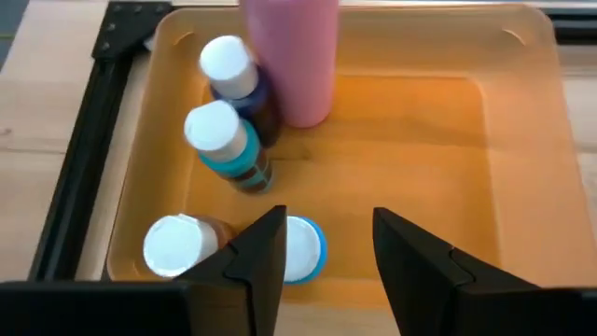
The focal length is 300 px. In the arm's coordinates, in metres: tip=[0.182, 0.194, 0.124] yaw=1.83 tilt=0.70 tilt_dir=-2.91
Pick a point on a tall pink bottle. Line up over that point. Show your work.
Tall pink bottle: at (289, 56)
Where the gripper would land: (322, 232)
Offset right in the image ≈ -0.015 m
Offset up in the image ≈ 0.090 m
Image right, in the arm's axes = (cos(yaw), sin(yaw)) = (cos(1.83), sin(1.83)) = (-0.256, 0.967)
Image up, in the arm's axes = (-sin(yaw), cos(yaw)) = (-0.967, -0.256)
Move = offset right × image right + offset up × image up = -0.015 × (-0.256, 0.967) + 0.090 × (-0.967, -0.256) = (-0.083, -0.038) m
Goal = tip + move = (0.182, 0.194) + (-0.083, -0.038) = (0.099, 0.156) m
Length of the move = √((-0.083)² + (-0.038)²) = 0.091 m
Lined up before moving (within 0.02 m)? 0.091 ≥ 0.02, so no
